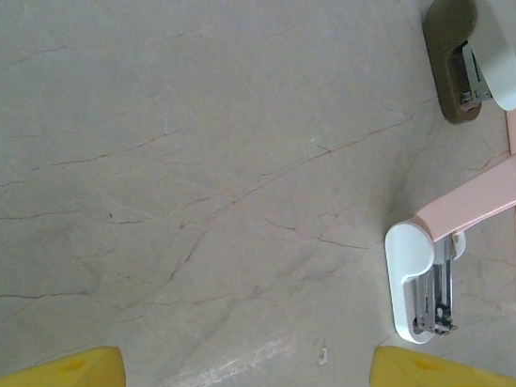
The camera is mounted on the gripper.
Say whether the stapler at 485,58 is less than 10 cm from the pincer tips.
nope
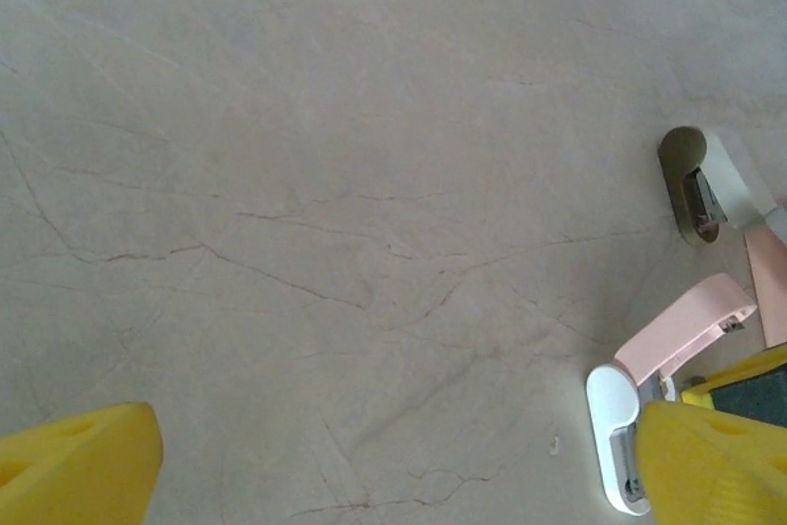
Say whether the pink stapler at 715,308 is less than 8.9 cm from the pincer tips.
nope
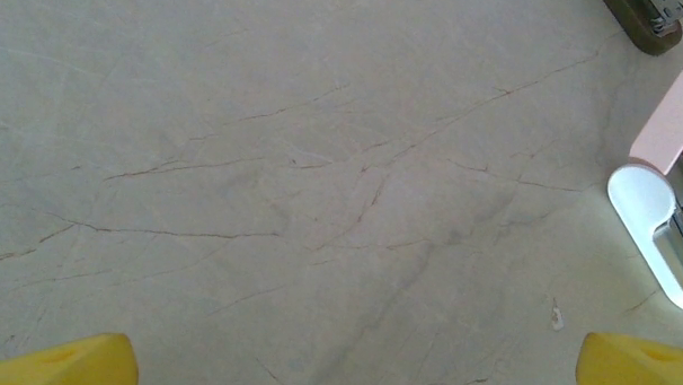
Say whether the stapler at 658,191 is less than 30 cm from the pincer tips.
yep
